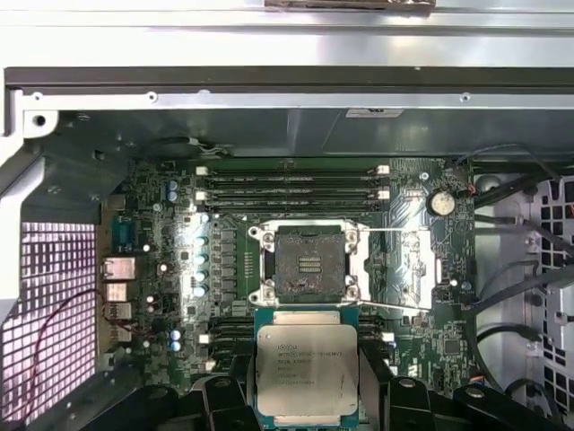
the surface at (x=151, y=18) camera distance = 32 cm
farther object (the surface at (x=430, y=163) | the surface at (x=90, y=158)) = the surface at (x=430, y=163)
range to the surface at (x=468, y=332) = 30 cm
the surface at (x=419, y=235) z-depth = 31 cm
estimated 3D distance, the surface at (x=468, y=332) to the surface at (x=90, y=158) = 31 cm
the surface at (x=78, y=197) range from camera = 22 cm
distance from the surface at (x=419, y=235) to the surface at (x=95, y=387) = 28 cm
